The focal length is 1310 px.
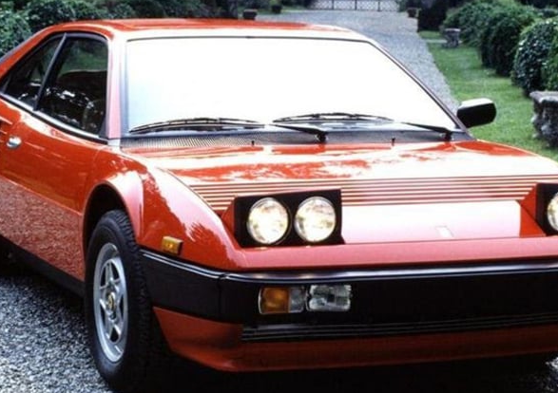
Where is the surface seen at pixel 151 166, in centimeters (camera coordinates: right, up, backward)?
(-44, 10, -448)

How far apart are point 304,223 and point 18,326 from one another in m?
2.09

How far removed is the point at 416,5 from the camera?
59.2 meters

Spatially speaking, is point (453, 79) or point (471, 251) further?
point (453, 79)

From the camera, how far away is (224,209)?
409 centimetres

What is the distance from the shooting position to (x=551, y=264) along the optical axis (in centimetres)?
418

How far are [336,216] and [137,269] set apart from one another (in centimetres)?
75

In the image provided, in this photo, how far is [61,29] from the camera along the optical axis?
6216mm

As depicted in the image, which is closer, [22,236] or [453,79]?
[22,236]

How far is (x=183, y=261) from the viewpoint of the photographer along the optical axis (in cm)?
410

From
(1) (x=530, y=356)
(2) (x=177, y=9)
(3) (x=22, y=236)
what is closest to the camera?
(1) (x=530, y=356)

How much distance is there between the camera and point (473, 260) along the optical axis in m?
4.10

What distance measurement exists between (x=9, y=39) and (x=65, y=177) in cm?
1774

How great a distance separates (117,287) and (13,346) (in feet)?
3.04

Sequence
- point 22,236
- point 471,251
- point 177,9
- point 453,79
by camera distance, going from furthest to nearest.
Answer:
point 177,9 → point 453,79 → point 22,236 → point 471,251

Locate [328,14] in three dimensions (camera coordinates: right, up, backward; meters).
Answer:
(1.94, 7.16, -51.56)

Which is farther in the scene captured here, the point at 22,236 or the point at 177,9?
the point at 177,9

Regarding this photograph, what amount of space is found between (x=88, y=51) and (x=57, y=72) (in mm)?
267

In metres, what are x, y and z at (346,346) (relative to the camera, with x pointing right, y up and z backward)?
(0.21, -0.47, -4.08)

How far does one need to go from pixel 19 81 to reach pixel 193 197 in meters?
2.46

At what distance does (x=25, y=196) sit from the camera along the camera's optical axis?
565cm

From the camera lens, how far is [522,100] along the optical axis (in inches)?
740

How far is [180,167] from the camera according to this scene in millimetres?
4453
